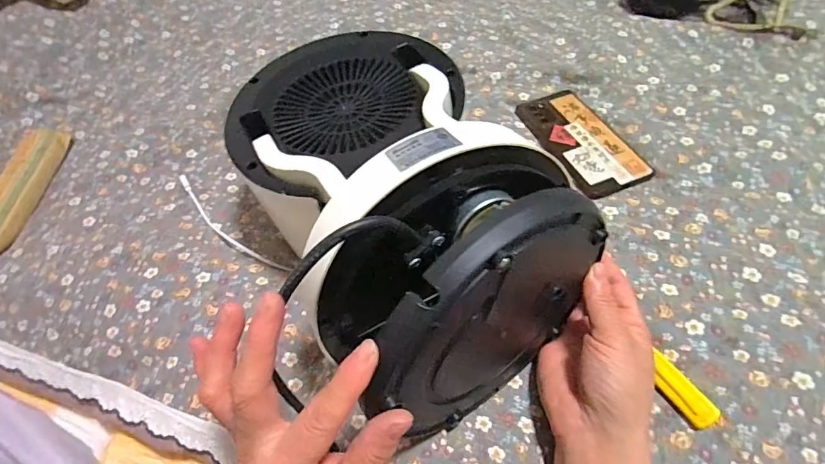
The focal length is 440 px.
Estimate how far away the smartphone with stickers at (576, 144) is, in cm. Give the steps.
Edges: (535, 99), (627, 187)
Actual size: about 14.5 cm
Size in the image = sqrt((627 - 535)^2 + (187 - 99)^2) = 127 px
Depth = focal length * actual size / size in the image = 440 * 14.5 / 127 = 50.2 cm
